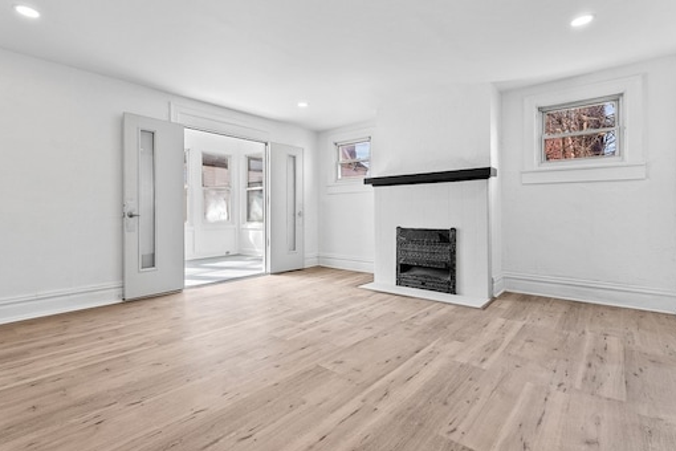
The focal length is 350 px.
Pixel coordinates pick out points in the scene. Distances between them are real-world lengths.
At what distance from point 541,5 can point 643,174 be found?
7.69ft

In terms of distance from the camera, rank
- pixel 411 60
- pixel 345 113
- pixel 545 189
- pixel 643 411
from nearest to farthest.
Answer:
pixel 643 411 < pixel 411 60 < pixel 545 189 < pixel 345 113

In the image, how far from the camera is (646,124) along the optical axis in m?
3.92

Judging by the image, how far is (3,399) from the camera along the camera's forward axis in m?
1.80

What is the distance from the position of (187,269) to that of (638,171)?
21.4 ft

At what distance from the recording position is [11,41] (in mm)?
2860

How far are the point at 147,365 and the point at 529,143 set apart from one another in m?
4.72

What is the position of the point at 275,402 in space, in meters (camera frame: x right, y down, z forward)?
(-0.35, 0.96, 1.88)

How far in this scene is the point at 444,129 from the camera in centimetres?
452

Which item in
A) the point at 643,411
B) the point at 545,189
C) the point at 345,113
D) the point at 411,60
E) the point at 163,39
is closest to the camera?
the point at 643,411

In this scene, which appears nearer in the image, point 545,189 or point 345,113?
point 545,189

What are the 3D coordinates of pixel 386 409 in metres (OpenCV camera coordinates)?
(0.24, 0.96, 1.86)

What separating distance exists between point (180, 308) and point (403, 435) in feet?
9.30

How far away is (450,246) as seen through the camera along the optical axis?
4.38 m

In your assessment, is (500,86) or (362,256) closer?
(500,86)

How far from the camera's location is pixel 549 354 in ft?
8.73

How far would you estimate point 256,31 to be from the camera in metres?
2.87

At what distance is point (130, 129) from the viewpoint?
3.86m

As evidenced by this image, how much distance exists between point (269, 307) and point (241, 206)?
5175mm

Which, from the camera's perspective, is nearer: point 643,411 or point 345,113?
point 643,411

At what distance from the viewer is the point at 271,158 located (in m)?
5.79

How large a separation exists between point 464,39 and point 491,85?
1.26 m

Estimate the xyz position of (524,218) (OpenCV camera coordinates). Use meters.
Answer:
(2.31, -0.09, 4.58)
